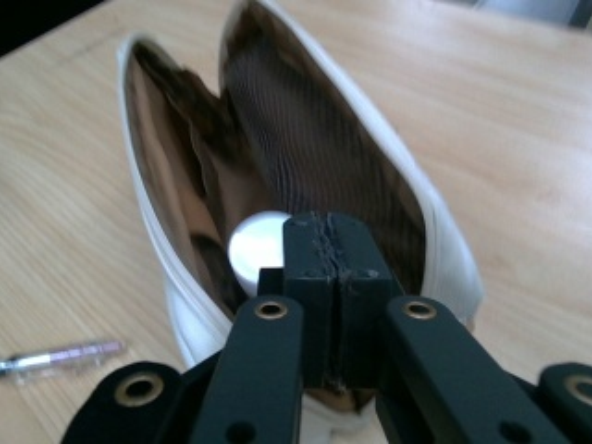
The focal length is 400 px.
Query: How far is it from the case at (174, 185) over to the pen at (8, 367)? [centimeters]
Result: 15.4 cm.
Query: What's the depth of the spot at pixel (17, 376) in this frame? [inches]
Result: 8.2 in.
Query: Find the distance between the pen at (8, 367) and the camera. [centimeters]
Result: 20.9 cm.
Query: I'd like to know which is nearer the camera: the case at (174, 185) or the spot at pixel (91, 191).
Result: The case at (174, 185).
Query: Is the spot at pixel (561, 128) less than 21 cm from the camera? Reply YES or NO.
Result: NO.
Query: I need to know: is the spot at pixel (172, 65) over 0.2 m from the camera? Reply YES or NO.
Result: YES.
